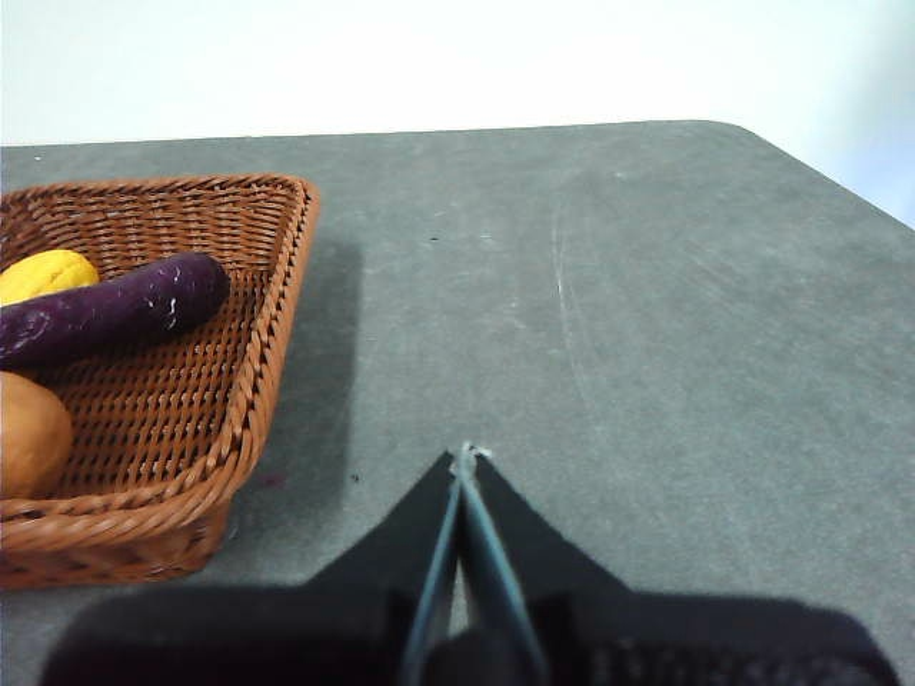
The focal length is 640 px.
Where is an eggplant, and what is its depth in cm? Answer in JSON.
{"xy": [173, 293], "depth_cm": 32.2}
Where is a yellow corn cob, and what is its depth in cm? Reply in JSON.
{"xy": [46, 272], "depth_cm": 33.1}
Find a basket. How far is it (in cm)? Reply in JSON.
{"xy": [173, 415], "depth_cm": 30.5}
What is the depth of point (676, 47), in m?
0.68
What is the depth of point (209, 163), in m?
0.62
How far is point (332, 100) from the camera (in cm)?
66.5
